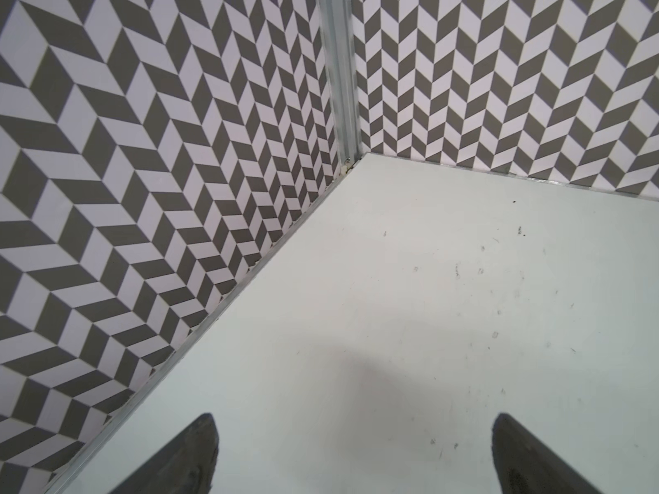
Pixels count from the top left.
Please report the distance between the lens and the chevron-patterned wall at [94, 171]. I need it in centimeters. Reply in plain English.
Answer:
The range from the camera to the chevron-patterned wall at [94, 171] is 23.1 cm.
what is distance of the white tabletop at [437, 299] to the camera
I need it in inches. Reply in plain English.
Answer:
Seen from the camera, the white tabletop at [437, 299] lies at a depth of 10.0 in.
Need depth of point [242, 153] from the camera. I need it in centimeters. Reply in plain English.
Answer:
The camera is separated from point [242, 153] by 34.1 cm.
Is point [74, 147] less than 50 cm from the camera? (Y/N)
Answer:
Y
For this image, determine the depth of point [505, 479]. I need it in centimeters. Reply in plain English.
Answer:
The distance from the camera to point [505, 479] is 6.9 cm.
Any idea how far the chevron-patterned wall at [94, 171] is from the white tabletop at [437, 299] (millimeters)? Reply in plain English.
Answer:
Between the chevron-patterned wall at [94, 171] and the white tabletop at [437, 299], the distance is 301 mm.
